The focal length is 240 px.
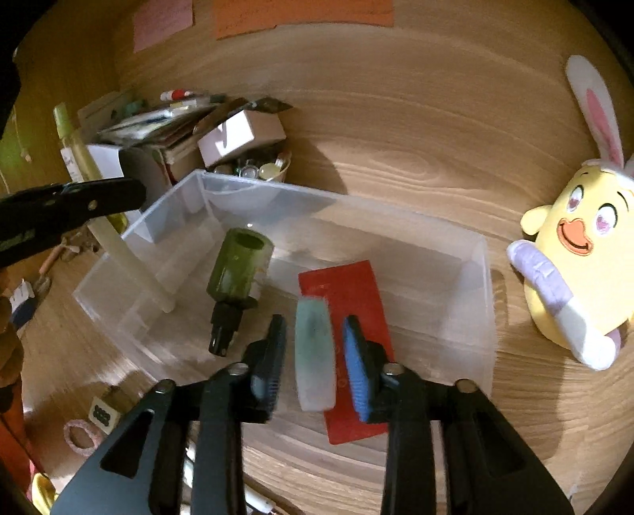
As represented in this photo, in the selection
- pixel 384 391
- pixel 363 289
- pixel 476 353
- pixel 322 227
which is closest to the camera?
pixel 384 391

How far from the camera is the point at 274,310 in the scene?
195 mm

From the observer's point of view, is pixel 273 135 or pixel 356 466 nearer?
pixel 356 466

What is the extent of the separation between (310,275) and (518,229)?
263mm

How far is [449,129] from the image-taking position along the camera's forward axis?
0.621 ft

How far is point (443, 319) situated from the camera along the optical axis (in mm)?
179

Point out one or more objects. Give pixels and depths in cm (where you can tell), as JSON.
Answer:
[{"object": "green bottle", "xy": [236, 269], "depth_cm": 16.4}, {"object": "red packet", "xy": [349, 285], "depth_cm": 17.5}, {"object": "clear plastic bin", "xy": [481, 254]}, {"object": "pale teal tube", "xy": [315, 353]}]

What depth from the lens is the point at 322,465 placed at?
118 millimetres

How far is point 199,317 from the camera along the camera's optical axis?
19.3 cm

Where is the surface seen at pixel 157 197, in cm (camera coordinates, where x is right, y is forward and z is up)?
(-18.0, 23.7, 7.7)

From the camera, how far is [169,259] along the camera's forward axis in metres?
0.200

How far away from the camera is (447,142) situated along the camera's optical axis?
201mm

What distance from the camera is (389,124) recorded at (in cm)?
21.4

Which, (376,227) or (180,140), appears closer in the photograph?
(376,227)

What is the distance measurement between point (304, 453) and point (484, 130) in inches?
12.31

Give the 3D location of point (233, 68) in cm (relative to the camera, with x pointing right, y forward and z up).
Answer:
(-9.5, 21.3, 23.5)

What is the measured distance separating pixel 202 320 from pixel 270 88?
0.254m

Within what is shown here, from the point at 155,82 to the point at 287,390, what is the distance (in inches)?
17.47
